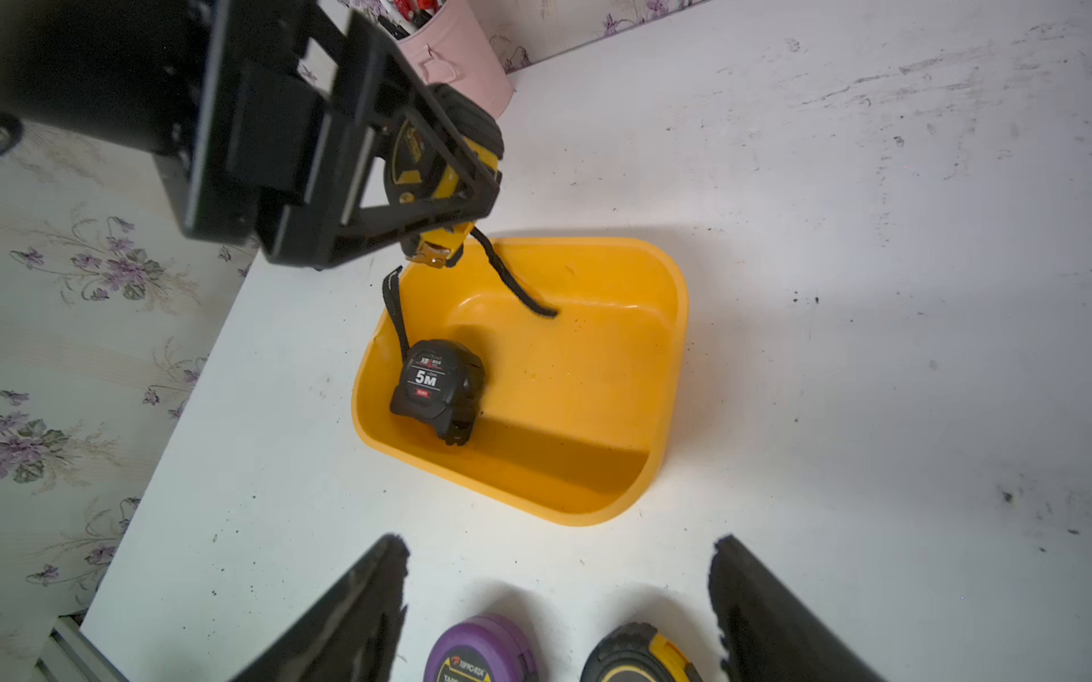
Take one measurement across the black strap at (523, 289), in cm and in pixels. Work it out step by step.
Real span ≈ 7.6 cm
Opposite edges: (482, 248), (550, 317)
Span in the image = √((550 - 482)² + (317 - 248)²) = 97 px
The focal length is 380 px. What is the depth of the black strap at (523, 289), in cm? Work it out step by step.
Depth = focal length · real span / span in the image = 380 · 7.6 / 97 = 29.8 cm
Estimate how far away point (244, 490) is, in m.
0.41
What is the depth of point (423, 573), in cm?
29.0
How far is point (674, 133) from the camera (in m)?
0.35
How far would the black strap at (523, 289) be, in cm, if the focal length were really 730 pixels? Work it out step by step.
Depth = focal length · real span / span in the image = 730 · 7.6 / 97 = 57.2 cm
